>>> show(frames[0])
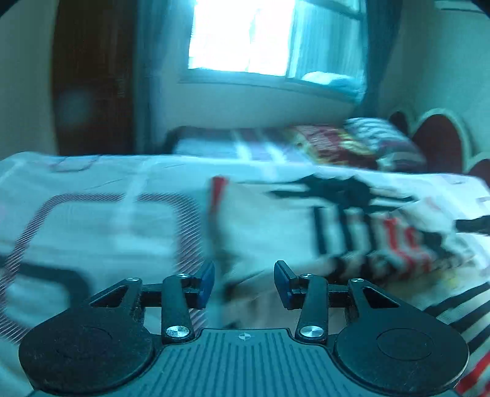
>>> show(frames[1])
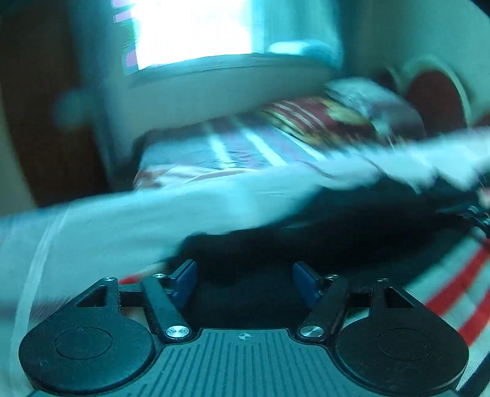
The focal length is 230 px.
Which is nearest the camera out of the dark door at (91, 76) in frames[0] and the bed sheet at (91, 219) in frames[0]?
the bed sheet
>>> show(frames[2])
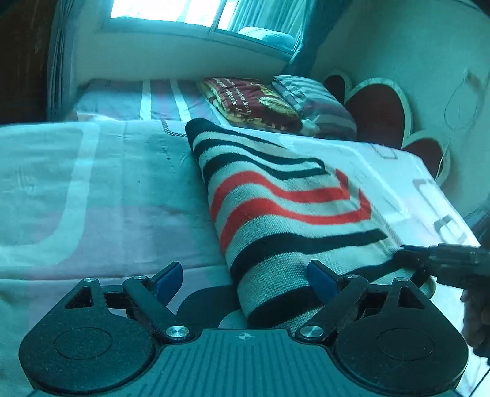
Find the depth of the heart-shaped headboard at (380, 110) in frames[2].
143.9cm
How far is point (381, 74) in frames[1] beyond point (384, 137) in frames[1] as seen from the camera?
40.4cm
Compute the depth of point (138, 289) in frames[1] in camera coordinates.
9.1cm
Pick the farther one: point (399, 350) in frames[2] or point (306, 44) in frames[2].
point (306, 44) in frames[2]
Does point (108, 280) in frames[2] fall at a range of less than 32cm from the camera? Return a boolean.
true
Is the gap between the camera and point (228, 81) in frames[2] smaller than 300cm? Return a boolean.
true
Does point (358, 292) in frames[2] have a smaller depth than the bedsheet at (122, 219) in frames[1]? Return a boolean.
true
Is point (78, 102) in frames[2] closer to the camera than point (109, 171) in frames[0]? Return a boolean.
false
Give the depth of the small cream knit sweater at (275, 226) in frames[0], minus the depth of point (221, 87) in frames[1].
-119.3cm
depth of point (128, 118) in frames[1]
133.9cm
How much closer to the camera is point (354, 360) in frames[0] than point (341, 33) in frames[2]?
146.3cm
